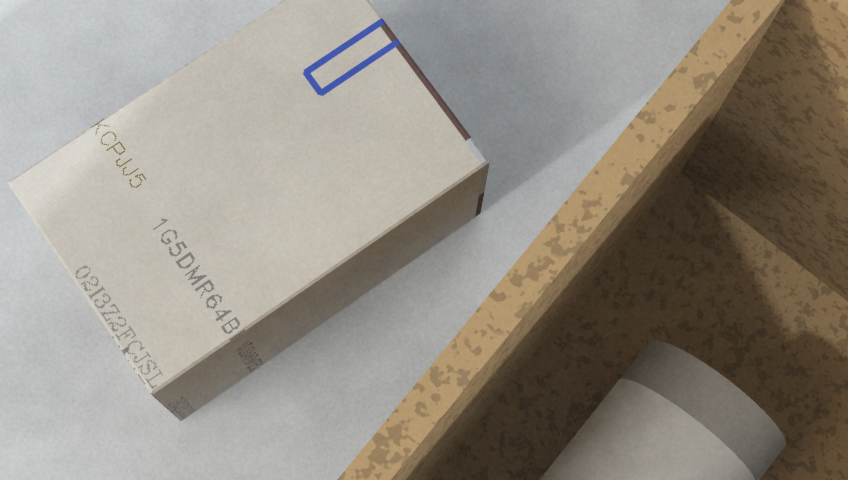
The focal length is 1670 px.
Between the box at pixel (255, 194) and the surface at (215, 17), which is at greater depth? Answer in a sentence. The surface at (215, 17) is the farther one.
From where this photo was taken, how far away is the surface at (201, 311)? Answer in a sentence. That's 469 mm.
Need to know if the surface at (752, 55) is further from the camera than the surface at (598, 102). no
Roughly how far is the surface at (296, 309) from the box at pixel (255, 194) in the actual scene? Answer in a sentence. It's about 37 mm.
